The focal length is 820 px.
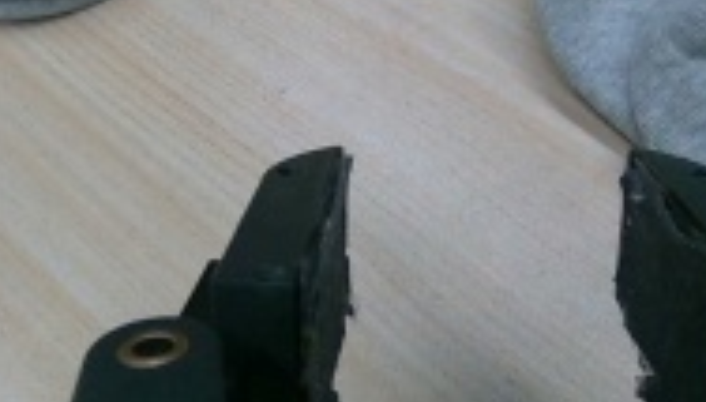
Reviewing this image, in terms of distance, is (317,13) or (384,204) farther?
(317,13)

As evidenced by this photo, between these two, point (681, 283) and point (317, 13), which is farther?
point (317, 13)

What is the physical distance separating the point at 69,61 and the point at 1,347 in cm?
6.3

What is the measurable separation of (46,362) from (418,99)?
8.3cm

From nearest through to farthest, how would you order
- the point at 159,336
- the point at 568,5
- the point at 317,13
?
the point at 159,336 < the point at 568,5 < the point at 317,13

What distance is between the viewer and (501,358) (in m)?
0.134

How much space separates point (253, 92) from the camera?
16.8 cm

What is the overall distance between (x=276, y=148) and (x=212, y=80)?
23 millimetres

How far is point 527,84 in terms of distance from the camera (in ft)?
0.530

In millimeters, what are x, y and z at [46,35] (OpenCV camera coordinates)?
(-67, -36, 182)

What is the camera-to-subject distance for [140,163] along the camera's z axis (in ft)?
0.533

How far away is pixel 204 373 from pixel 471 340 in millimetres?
77

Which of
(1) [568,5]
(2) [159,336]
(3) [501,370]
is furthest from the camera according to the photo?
(1) [568,5]

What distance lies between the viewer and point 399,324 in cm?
13.9

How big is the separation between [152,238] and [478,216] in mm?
60

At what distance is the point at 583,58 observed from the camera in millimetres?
152

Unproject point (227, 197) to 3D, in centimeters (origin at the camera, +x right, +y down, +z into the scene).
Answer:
(-2.3, -0.1, 15.6)

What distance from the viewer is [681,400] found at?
81mm

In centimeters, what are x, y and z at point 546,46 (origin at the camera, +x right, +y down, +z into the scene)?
(4.0, -3.2, 16.6)

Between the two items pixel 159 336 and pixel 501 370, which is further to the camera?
pixel 501 370

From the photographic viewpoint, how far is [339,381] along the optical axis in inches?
5.34

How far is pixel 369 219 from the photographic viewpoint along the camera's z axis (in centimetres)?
15.0

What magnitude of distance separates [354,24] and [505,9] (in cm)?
3.2
